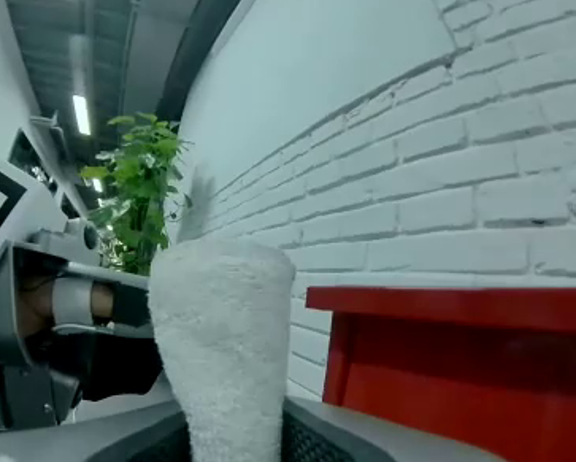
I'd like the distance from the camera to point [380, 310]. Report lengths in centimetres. Roughly 12.9 centimetres
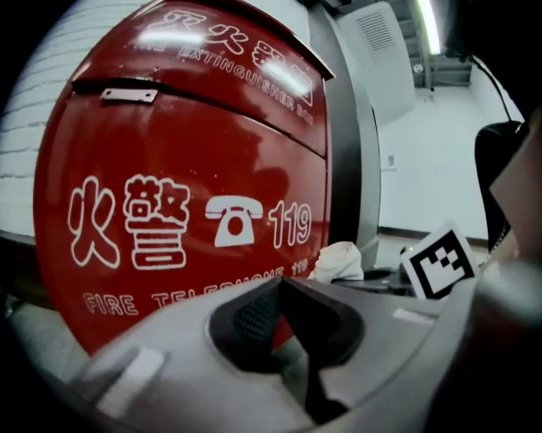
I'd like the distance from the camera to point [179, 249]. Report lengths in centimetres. Roughly 7.4 centimetres
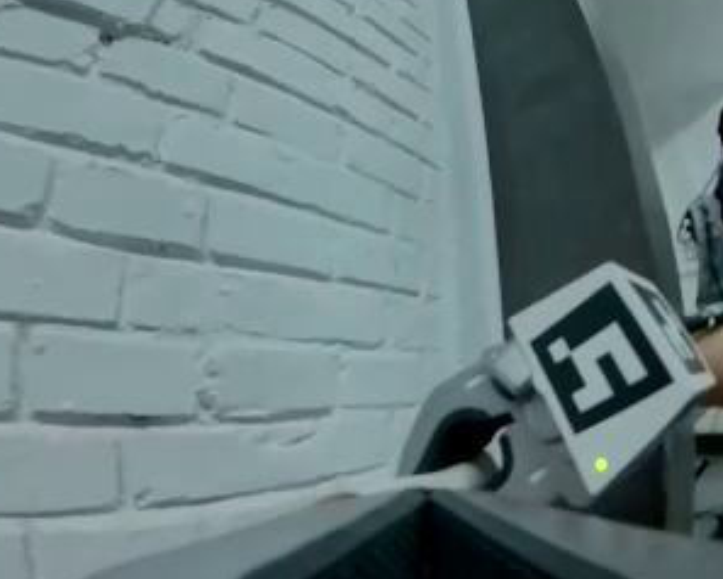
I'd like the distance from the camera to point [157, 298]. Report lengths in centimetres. Roughly 25.5 centimetres
